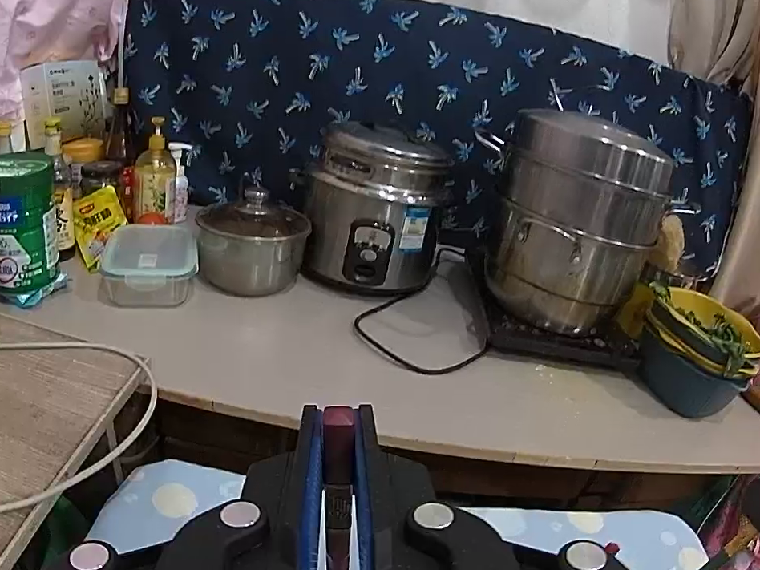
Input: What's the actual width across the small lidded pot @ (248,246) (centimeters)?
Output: Roughly 17.7cm.
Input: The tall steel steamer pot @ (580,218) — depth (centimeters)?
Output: Roughly 63.3cm.
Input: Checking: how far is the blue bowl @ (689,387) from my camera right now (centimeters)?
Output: Roughly 60.7cm.
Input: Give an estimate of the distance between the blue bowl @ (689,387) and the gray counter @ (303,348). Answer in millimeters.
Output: Roughly 596mm.
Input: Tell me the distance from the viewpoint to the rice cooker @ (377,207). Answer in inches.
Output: Roughly 29.6in.
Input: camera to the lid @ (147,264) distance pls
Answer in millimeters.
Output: Roughly 676mm.
